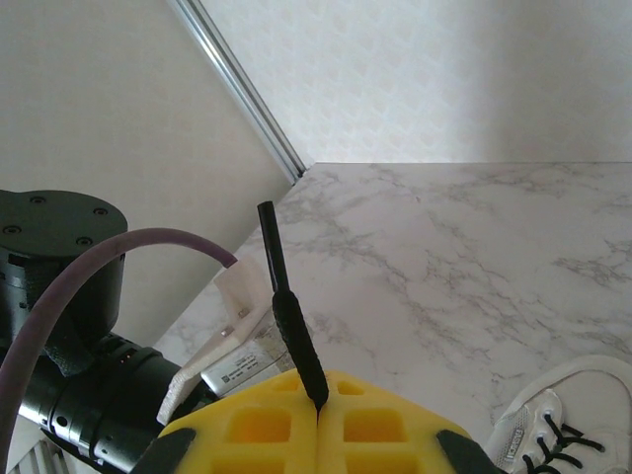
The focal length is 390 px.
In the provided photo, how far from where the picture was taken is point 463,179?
1.954ft

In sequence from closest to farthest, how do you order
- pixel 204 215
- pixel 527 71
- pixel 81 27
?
pixel 527 71
pixel 81 27
pixel 204 215

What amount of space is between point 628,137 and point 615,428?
346mm

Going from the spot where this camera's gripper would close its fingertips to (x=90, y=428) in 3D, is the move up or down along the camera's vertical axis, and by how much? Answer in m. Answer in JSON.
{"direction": "down", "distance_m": 0.056}

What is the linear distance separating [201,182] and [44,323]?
72.2cm

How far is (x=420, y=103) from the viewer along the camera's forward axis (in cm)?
58.7

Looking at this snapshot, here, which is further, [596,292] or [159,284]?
[159,284]

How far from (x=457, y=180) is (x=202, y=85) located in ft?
1.733

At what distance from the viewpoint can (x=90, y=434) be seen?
18.7cm

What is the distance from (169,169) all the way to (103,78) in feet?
0.610

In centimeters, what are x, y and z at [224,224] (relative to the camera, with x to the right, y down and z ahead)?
(-20.0, -3.4, 85.3)

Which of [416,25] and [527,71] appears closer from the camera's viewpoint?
[527,71]

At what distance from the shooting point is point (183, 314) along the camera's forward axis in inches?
28.48

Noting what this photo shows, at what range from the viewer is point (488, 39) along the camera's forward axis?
45.6 cm

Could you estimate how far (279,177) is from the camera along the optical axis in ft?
3.083

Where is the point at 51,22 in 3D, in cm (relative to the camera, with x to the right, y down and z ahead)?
(-40.8, -33.7, 59.6)

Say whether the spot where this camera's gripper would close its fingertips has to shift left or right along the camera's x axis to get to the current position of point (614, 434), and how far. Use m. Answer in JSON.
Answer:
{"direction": "right", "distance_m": 0.201}

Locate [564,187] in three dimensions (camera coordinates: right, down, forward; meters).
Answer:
(0.316, -0.067, 0.489)

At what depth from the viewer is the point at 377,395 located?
77mm

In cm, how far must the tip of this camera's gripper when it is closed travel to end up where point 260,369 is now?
8.3

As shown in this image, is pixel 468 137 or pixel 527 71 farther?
pixel 468 137

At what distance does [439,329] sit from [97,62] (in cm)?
67.7

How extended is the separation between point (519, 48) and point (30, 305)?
516 millimetres

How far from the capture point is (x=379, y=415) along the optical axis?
0.071 meters

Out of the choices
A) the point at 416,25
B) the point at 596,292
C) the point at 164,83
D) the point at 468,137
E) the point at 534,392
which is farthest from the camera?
the point at 164,83

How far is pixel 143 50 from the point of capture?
2.271 feet

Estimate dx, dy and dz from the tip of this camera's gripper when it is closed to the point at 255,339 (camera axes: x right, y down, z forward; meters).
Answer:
(-0.027, 0.007, 0.074)
